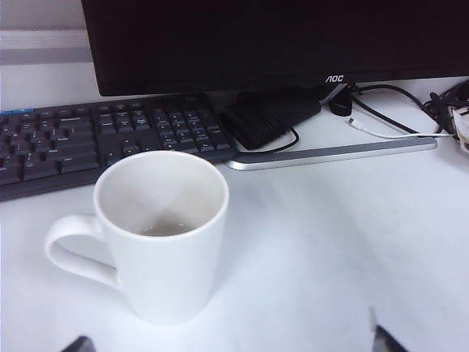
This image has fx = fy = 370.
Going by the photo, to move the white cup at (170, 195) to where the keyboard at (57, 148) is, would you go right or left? left
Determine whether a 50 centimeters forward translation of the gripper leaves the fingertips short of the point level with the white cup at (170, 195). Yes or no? no
